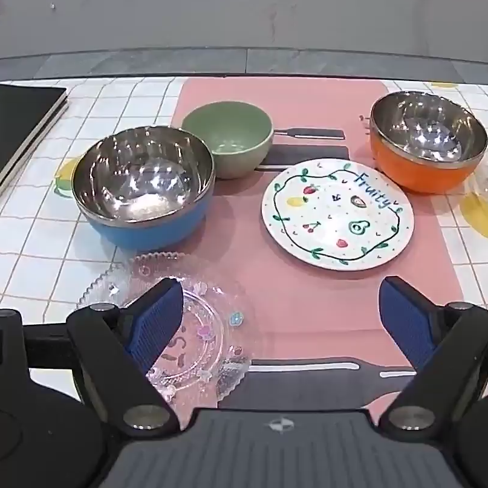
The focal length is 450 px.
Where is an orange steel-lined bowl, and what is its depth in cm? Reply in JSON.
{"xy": [428, 142], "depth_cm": 49.0}
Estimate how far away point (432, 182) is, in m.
0.447
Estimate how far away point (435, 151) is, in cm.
48.6
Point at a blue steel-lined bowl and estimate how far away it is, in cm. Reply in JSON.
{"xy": [144, 187], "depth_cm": 41.3}
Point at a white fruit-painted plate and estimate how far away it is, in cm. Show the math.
Position in the image: (337, 211)
Edges: (263, 196), (412, 233)
Size in pixels = √((412 − 263)² + (233 − 196)²) = 154 px
Real size ≈ 15.2 cm
Depth = focal length × real size / size in pixels = 450 × 15.2 / 154 = 44.4 cm
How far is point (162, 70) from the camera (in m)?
1.525
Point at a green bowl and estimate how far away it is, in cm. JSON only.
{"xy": [228, 138], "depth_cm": 50.8}
